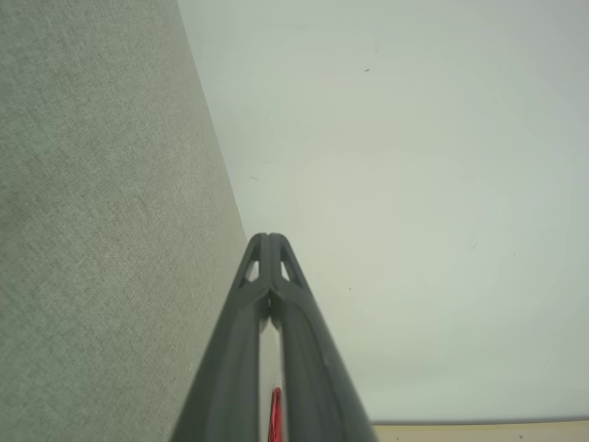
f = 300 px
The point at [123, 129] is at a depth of 19 cm.
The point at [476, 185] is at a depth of 58 cm.
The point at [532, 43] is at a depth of 46 cm.
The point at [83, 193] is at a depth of 15 cm.
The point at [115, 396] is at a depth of 16 cm.
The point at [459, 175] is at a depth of 57 cm.
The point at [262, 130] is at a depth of 54 cm.
